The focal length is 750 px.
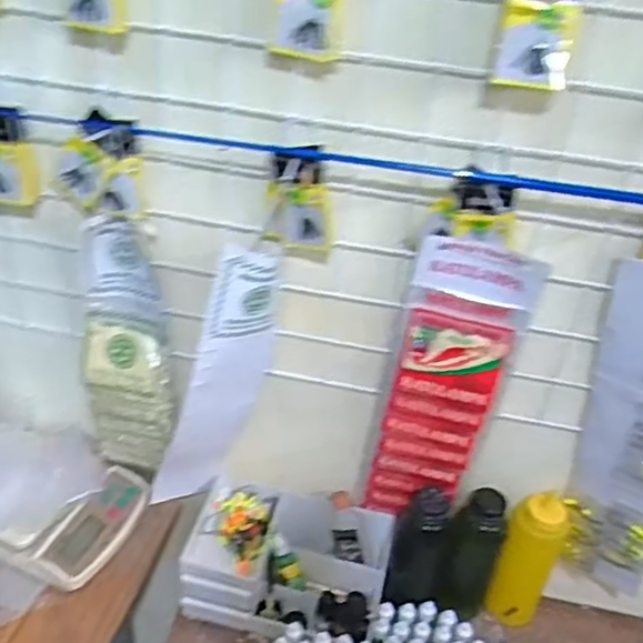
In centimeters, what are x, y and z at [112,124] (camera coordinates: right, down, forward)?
(-18.9, -17.7, 67.6)

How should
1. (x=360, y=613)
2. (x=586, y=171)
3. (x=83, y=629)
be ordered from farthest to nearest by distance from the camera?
(x=360, y=613) > (x=83, y=629) > (x=586, y=171)

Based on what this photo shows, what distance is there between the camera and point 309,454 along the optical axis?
3.719 feet

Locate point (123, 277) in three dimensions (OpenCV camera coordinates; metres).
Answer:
(-0.205, -0.046, 0.773)

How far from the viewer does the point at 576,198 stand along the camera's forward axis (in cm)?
66.1

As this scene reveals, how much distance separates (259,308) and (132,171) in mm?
176

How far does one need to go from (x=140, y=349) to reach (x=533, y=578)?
0.526 metres

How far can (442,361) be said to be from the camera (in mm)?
749

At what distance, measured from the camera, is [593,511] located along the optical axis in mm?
826

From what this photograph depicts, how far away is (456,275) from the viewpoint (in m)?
0.701

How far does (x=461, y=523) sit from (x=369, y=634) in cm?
16.5

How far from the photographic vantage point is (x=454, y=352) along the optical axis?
0.742 metres

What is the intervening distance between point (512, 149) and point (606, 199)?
0.304 feet

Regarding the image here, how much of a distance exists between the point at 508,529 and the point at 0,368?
63.1 cm

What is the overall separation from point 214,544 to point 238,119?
0.490 meters

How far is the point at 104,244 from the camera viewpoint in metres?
0.753

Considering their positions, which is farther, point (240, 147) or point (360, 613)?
point (360, 613)

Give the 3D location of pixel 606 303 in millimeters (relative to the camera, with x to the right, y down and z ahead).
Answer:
(268, -16, 718)

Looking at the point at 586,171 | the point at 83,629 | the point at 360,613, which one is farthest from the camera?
the point at 360,613

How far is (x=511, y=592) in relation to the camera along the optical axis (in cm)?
89.5

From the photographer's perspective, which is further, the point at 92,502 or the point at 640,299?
the point at 92,502

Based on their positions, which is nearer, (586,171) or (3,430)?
(586,171)

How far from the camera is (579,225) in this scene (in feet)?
2.233
